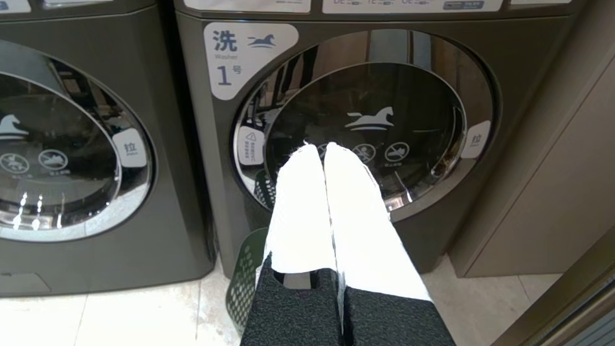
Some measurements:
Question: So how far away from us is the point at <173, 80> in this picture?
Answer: Roughly 777 mm.

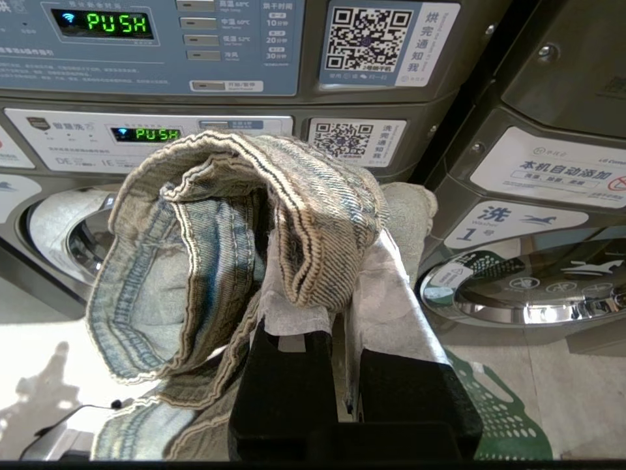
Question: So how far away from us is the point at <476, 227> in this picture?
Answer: Roughly 623 mm.

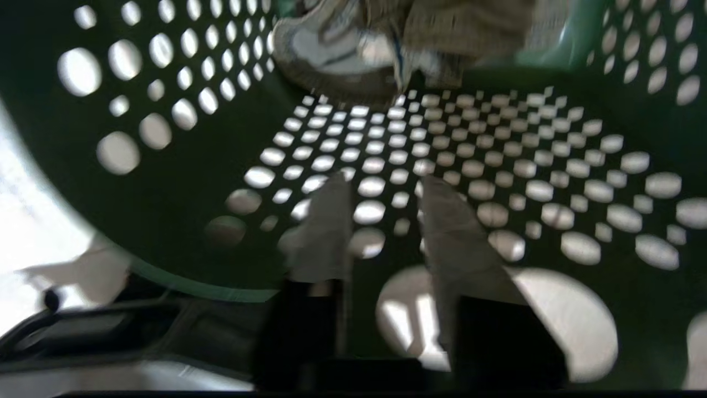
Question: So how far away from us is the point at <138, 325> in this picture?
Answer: Roughly 360 mm.

